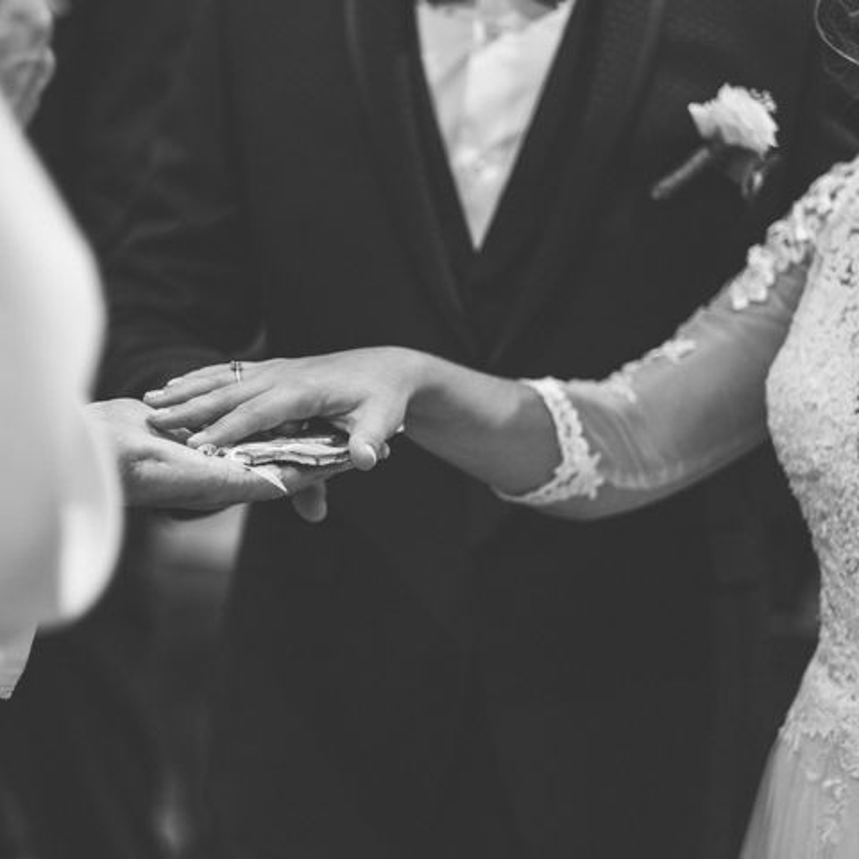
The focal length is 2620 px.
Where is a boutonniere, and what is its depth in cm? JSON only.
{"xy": [729, 142], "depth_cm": 174.8}
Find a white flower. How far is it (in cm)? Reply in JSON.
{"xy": [738, 119], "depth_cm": 172.4}
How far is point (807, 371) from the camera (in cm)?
163.3
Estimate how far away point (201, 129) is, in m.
1.937
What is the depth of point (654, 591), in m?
1.861
